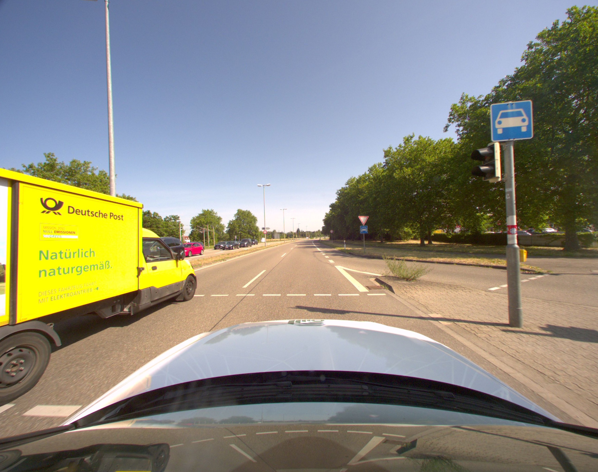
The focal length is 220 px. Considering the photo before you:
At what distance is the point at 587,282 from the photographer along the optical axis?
6603 mm

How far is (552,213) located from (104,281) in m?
25.6

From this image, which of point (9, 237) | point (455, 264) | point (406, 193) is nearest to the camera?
point (9, 237)

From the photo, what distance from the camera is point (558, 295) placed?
5307 millimetres

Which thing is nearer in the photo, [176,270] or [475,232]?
[176,270]

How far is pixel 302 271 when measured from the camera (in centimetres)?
997

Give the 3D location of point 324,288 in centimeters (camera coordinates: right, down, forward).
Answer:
(63, 159, 672)

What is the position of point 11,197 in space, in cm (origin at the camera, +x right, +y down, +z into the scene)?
(-287, -36, 220)

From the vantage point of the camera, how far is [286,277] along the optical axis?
8.47 meters

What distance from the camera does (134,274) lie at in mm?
3842

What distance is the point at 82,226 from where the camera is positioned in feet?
9.54

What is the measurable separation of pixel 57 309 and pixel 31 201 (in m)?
1.21

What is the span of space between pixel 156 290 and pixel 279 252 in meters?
19.1

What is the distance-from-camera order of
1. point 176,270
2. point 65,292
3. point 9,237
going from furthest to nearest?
point 176,270 > point 65,292 > point 9,237

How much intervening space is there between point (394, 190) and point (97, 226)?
36202 mm

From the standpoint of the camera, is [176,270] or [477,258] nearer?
[176,270]

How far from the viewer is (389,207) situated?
32294mm

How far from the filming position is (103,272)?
124 inches

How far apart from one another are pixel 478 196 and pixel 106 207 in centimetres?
2601

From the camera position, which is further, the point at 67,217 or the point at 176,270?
the point at 176,270

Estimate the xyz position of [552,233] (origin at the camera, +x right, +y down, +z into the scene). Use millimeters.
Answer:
(26153, -113, 23500)

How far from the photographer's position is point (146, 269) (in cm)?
415

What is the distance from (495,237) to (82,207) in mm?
38552
